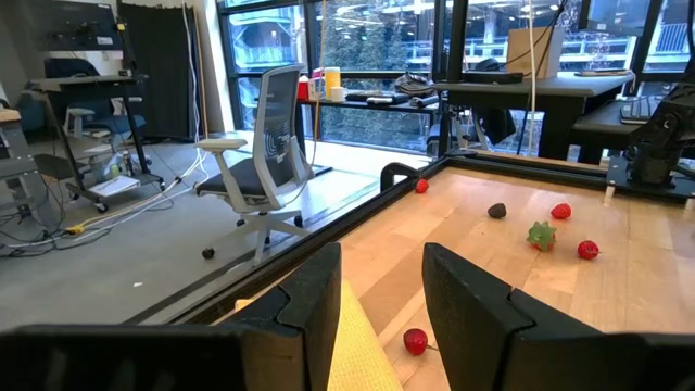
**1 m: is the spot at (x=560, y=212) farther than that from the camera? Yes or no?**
no

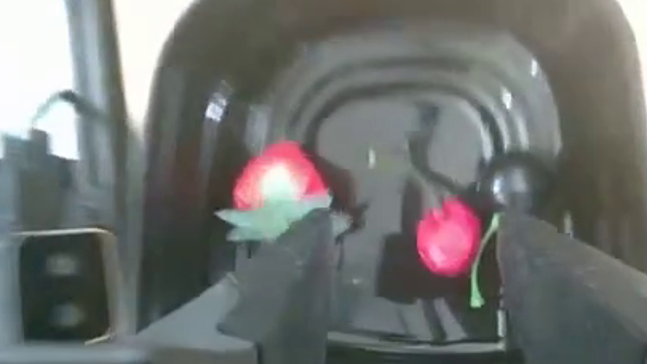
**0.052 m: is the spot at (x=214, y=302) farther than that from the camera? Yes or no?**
yes

